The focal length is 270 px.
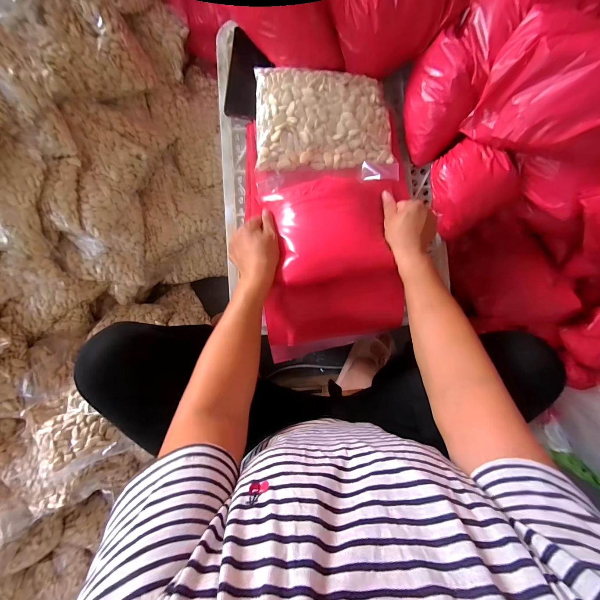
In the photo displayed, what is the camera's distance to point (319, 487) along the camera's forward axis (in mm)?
223

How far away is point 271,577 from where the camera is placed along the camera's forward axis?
0.161m

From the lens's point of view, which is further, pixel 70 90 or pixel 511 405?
pixel 70 90

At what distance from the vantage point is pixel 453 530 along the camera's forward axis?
18.8 cm

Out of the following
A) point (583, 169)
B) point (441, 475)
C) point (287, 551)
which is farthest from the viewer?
point (583, 169)

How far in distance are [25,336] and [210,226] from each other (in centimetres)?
46.6

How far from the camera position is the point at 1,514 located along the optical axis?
0.534 m

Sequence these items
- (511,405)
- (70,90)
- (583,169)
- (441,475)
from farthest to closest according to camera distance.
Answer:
1. (70,90)
2. (583,169)
3. (511,405)
4. (441,475)

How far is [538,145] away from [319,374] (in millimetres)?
664

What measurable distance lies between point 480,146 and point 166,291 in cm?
78.5

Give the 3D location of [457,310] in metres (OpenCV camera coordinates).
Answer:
(0.214, 0.015, 0.361)

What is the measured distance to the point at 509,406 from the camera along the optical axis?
30.0 centimetres

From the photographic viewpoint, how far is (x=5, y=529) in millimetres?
531

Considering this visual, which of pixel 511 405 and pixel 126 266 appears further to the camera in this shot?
pixel 126 266

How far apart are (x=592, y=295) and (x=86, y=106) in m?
1.179

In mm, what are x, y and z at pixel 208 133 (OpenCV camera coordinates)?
(-232, -424, 677)

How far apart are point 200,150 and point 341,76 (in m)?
0.394

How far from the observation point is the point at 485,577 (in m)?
0.164

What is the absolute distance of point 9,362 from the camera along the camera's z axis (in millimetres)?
564

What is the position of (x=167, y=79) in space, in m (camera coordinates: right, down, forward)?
(-0.317, -0.526, 0.633)

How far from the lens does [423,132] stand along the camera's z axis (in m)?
0.466

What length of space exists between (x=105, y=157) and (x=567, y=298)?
104.2cm

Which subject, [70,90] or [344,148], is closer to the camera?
[344,148]
